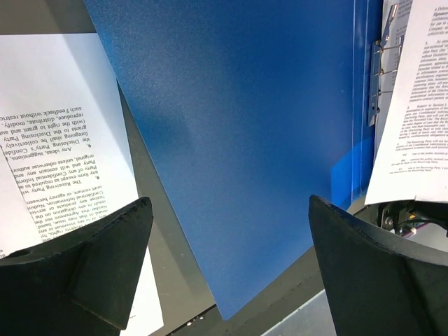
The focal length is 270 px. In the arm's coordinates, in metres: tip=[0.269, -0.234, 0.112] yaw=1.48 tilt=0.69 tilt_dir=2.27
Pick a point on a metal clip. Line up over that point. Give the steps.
Metal clip: pixel (378, 77)
Spot straight below the gripper: (183, 162)
Error right in the image ≈ 0.237 m
Error up in the image ≈ 0.049 m
Image right, in the arm's axes = (cos(yaw), sin(yaw)) = (cos(1.48), sin(1.48)) = (0.091, 0.996)
Image up, in the arm's axes = (-sin(yaw), cos(yaw)) = (-0.996, 0.091)
Move = error right * image right + error up * image up = 0.237 * (0.091, 0.996) + 0.049 * (-0.996, 0.091) = (-0.027, 0.241) m
Goal = tip + move = (0.269, -0.234) + (-0.027, 0.241) = (0.242, 0.007) m
Length of the move = sqrt((-0.027)^2 + 0.241^2) = 0.243 m
Already lined up (within 0.02 m)? 0.243 >= 0.02, so no
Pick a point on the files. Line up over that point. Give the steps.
Files: pixel (63, 147)
Spot straight below the gripper: (183, 162)
Error right in the image ≈ -0.077 m
Error up in the image ≈ 0.018 m
Image right, in the arm's axes = (cos(yaw), sin(yaw)) = (cos(1.48), sin(1.48)) = (0.091, 0.996)
Image up, in the arm's axes = (-sin(yaw), cos(yaw)) = (-0.996, 0.091)
Move = error right * image right + error up * image up = -0.077 * (0.091, 0.996) + 0.018 * (-0.996, 0.091) = (-0.025, -0.075) m
Goal = tip + move = (0.269, -0.234) + (-0.025, -0.075) = (0.244, -0.309) m
Length of the move = sqrt((-0.025)^2 + (-0.075)^2) = 0.079 m
Already lined up (within 0.02 m)? 0.079 >= 0.02, so no
